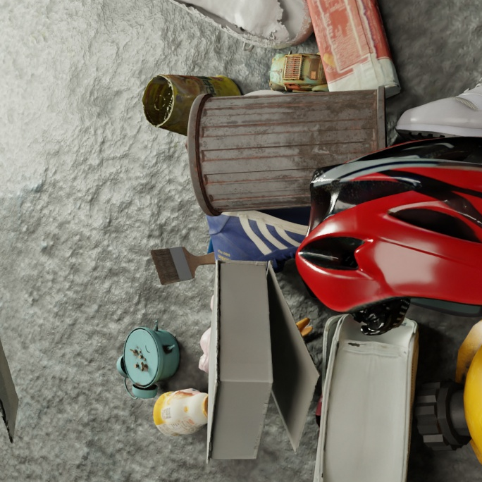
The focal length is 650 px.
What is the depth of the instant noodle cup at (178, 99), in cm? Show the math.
Edges: (143, 91), (241, 94)
Real span: about 13.2 cm
Span in pixels = sqrt((241 - 143)^2 + (94 - 91)^2) = 98 px
Distance = focal length * real span / span in pixels = 650 * 13.2 / 98 = 87.6 cm
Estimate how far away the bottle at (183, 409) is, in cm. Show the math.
Edges: (153, 412), (207, 412)
Real span: about 7.5 cm
Span in pixels = 207 - 153 = 54 px
Distance = focal length * real span / span in pixels = 650 * 7.5 / 54 = 90.3 cm
